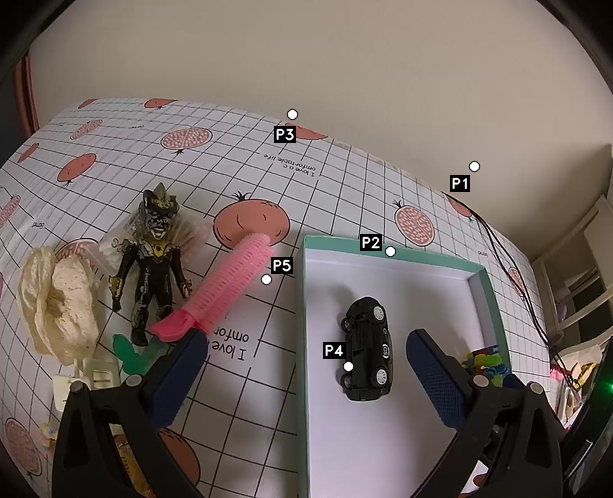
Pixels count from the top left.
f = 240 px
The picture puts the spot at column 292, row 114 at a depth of 34.2 centimeters.
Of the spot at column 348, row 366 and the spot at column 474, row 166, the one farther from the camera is the spot at column 474, row 166.
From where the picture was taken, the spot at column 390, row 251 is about 20.1 centimeters away.
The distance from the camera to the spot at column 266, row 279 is 18.5 centimeters.
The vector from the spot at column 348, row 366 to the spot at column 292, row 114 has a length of 37.9 centimeters.
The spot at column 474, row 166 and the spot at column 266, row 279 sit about 42.4 centimeters from each other.
